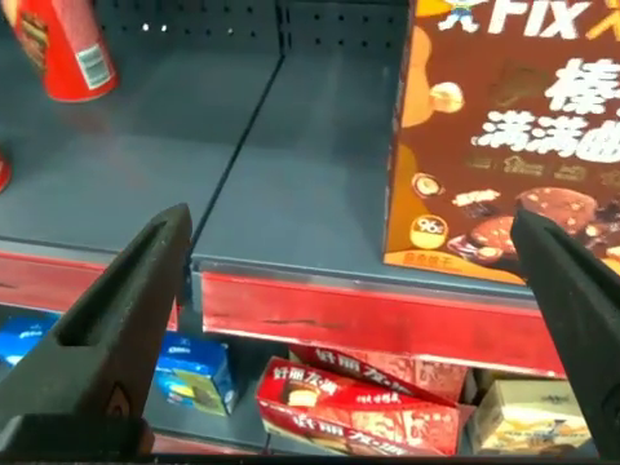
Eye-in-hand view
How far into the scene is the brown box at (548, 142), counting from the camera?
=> 0.169 meters
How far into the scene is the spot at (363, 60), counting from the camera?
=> 0.438 meters
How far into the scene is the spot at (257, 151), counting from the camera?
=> 0.339 meters
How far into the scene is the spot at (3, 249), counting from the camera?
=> 0.285 meters
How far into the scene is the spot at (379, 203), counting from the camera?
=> 0.292 meters
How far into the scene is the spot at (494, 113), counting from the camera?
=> 0.166 meters
